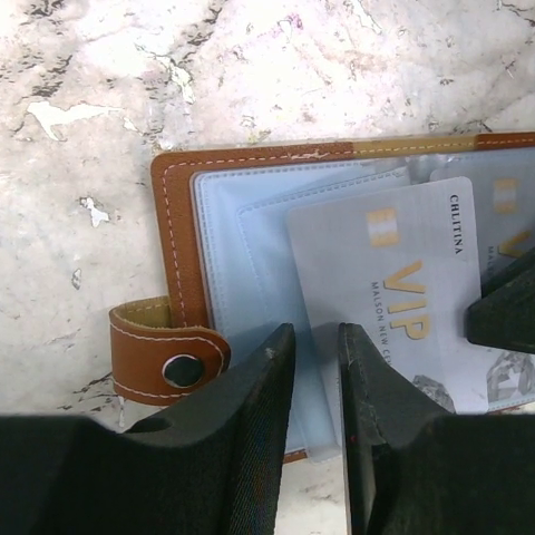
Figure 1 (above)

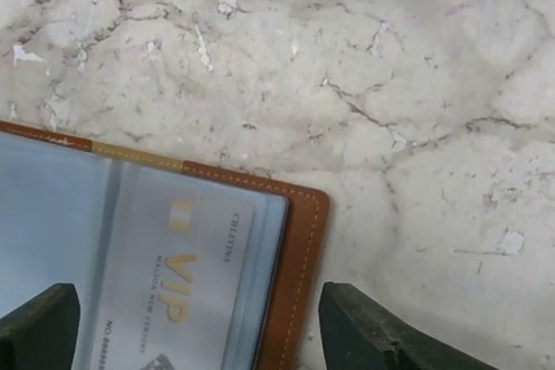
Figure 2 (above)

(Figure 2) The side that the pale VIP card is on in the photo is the left.
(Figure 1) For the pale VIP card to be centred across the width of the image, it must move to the left.
